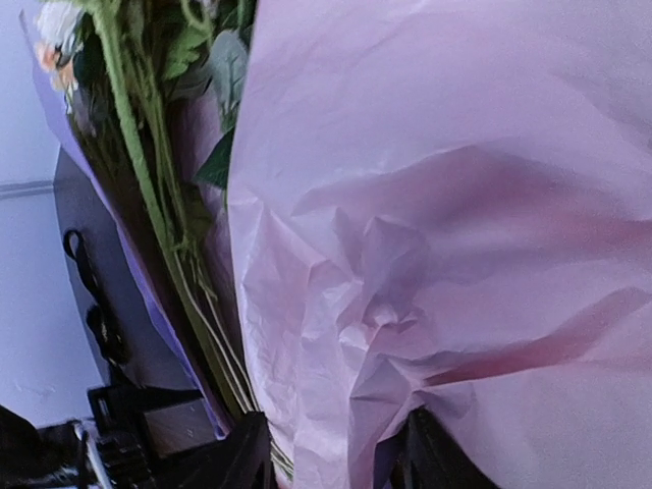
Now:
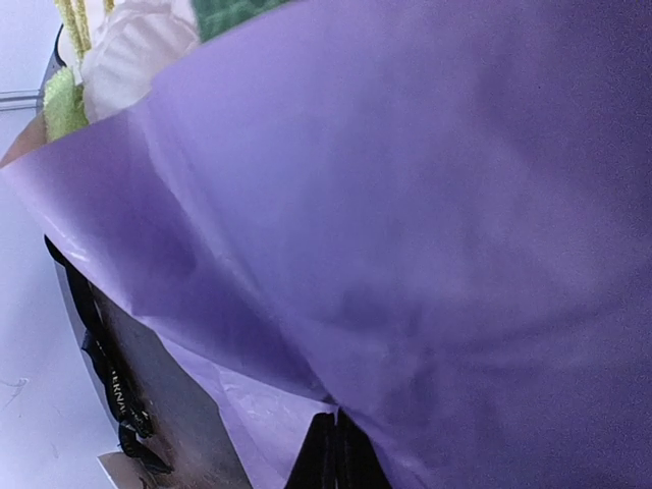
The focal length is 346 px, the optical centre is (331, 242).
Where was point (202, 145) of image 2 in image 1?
hidden
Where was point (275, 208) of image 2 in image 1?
hidden
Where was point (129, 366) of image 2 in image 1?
[108, 298]
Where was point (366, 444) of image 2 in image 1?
on the gripper
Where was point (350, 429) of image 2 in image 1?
on the gripper
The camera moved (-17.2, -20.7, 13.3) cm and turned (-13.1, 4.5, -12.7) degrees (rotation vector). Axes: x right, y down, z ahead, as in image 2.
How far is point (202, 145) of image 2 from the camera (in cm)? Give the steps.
Match in image 1: hidden, so can't triangulate
Depth ≈ 11.7 cm
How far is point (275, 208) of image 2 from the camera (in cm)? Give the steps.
Match in image 1: hidden, so can't triangulate
Depth ≈ 10.7 cm
